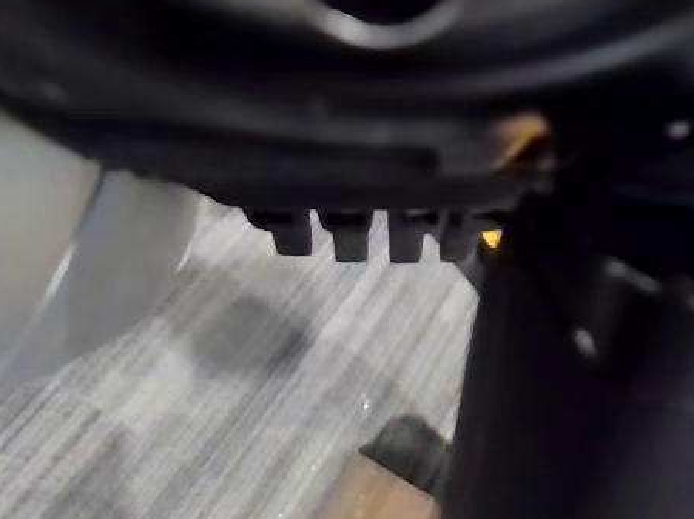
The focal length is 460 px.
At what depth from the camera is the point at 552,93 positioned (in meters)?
0.048

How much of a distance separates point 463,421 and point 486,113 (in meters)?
0.045

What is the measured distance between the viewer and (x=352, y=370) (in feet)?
2.401

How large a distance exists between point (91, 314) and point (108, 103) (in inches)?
2.76

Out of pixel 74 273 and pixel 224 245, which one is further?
pixel 224 245

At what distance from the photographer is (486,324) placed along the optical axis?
0.209 feet

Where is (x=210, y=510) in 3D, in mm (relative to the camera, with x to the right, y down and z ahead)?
(-183, 340, 624)

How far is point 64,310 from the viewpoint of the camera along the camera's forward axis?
0.322ft

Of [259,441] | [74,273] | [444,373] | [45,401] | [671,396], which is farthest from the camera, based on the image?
[444,373]

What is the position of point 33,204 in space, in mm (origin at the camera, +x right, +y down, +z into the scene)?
(-51, -9, 80)

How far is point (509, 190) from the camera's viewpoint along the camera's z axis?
0.220 feet

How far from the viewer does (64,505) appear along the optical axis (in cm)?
54.1

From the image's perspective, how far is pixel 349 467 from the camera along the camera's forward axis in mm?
669

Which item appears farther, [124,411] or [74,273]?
[124,411]

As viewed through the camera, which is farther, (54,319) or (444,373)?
(444,373)

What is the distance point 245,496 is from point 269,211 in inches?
25.97

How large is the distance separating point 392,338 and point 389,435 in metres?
0.169

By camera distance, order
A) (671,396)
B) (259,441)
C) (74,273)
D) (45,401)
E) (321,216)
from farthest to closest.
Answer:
(259,441)
(45,401)
(321,216)
(74,273)
(671,396)

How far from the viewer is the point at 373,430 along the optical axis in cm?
75.8

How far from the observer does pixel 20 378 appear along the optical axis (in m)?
0.100

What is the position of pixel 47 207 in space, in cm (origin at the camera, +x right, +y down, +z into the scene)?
(-5.0, -0.9, 8.2)

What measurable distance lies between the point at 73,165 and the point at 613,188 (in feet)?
0.272
